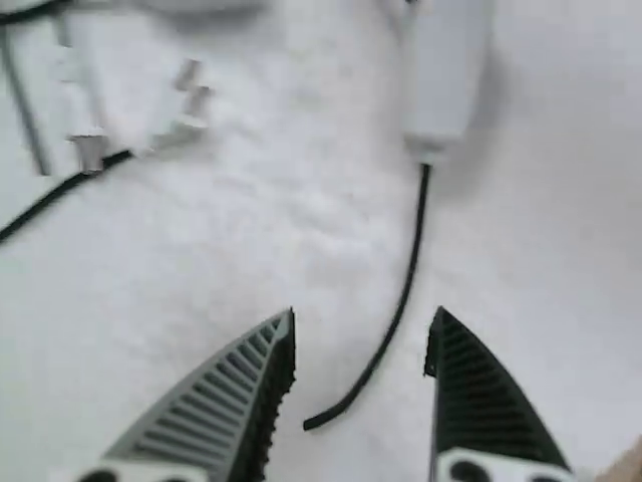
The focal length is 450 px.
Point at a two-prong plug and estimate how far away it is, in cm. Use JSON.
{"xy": [194, 97], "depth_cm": 16.7}
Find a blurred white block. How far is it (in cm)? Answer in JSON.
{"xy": [446, 70], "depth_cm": 14.5}
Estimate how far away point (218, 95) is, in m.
0.168
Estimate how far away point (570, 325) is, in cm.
15.3
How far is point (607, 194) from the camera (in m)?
0.142
